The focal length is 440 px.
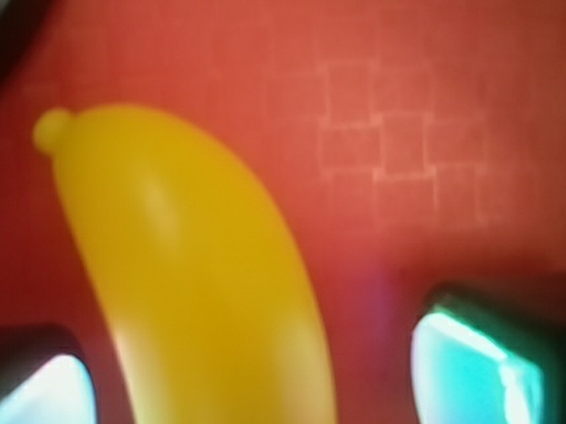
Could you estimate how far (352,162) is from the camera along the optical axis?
6.9 cm

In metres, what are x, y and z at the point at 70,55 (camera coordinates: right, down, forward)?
(-0.034, -0.025, 0.065)

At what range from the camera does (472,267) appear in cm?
7.2

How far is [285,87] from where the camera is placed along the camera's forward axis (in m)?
0.068

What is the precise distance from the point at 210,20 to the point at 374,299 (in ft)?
0.170

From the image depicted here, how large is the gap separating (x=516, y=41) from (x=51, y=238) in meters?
0.082

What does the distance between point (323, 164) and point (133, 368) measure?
4.0cm

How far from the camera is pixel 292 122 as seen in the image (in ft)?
0.224

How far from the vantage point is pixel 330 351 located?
71mm

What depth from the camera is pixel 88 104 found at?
0.216 ft

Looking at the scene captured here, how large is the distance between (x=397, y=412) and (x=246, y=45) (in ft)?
0.213

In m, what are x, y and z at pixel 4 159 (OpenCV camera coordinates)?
(-0.045, -0.008, 0.066)

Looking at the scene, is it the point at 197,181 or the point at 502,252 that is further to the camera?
the point at 502,252

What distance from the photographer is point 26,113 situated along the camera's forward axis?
0.065 meters

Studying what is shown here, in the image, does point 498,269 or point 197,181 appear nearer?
point 197,181

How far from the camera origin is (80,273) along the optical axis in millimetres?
68

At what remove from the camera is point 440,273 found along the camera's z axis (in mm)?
71

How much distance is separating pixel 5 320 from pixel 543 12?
102mm

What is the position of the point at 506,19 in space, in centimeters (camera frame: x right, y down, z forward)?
(3.7, -3.1, 6.9)
